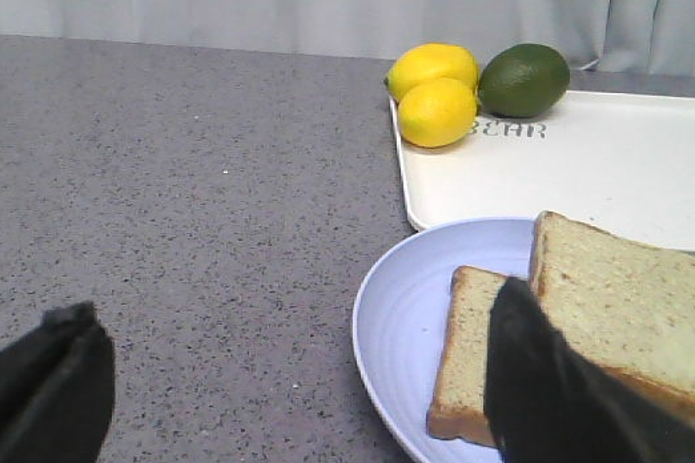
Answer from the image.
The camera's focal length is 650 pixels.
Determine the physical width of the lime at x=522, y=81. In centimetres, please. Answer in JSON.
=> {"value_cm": 7.8}
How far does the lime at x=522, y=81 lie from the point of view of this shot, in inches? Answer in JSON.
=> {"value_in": 23.1}
